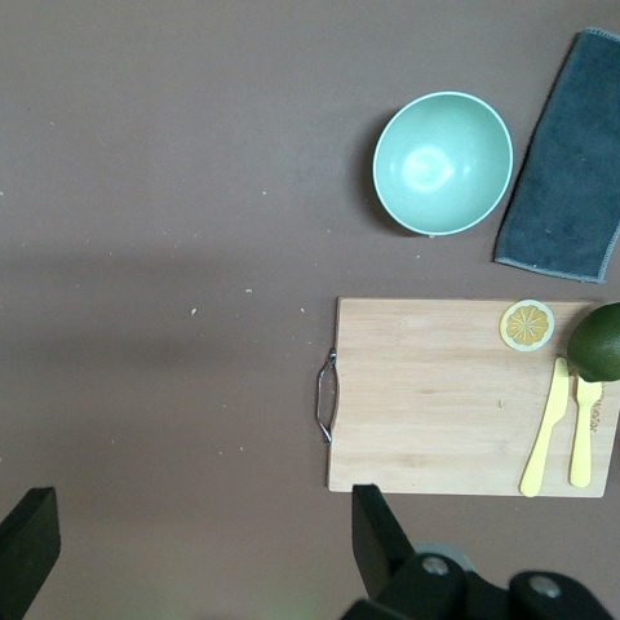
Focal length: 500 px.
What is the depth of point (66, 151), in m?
0.54
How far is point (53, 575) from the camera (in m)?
0.65
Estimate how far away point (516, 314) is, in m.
0.55
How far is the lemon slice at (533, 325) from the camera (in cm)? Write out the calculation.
True size ≈ 5.8 cm
Edges: (500, 325), (553, 325)
Size in pixels = 553 - 500 = 53 px
Depth = focal length · true size / size in pixels = 500 · 5.8 / 53 = 54.7 cm
